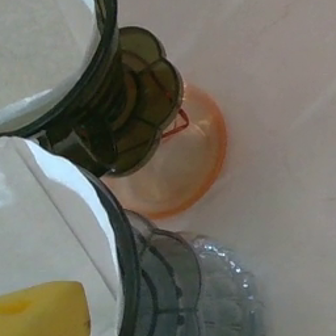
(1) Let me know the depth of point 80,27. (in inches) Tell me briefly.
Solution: By my estimate, point 80,27 is 10.0 inches from the camera.
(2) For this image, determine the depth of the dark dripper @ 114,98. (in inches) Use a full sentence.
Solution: From the lens, the dark dripper @ 114,98 is about 10.6 inches away.
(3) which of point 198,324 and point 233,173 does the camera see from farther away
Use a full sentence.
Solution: Seen from the camera, of point 198,324 and point 233,173 the further one is point 233,173.
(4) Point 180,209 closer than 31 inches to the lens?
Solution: yes
